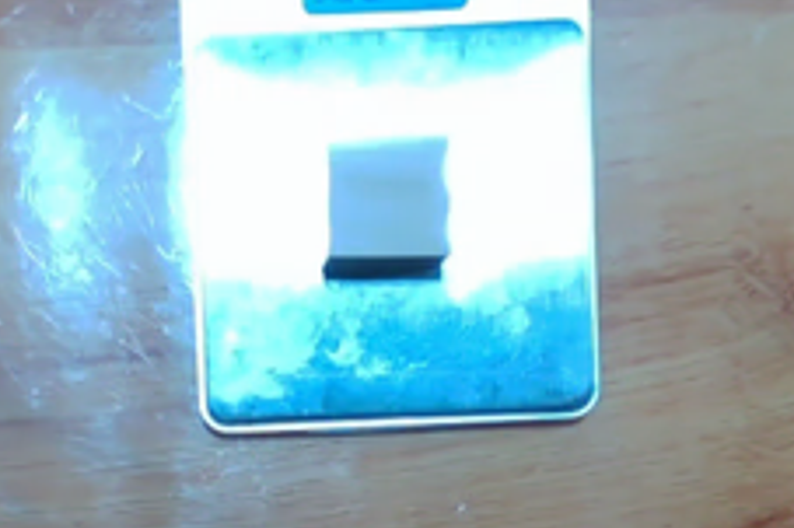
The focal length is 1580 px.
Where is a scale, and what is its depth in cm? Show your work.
Pixel: (386, 138)
Edges: (179, 185), (592, 177)
Apparent size = √((592 - 179)² + (185 - 177)²) = 413 px
Physical size ≈ 10.7 cm
Depth = focal length · physical size / apparent size = 1580 · 10.7 / 413 = 40.9 cm
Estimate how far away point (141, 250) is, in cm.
42.4
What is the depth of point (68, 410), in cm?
42.6
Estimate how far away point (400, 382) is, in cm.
41.3
